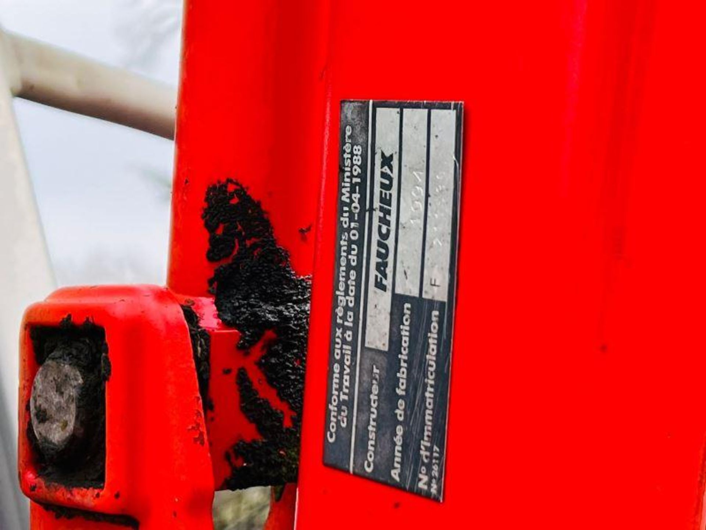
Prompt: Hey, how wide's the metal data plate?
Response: Looks like 1.2 inches.

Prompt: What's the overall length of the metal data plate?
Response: That's around 3.7 inches.

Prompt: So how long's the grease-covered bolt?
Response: About 1.3 inches, I think.

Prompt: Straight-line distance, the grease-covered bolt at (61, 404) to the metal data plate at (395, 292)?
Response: They're about 4.3 inches apart.

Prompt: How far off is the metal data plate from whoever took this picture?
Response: 13.0 inches, roughly.

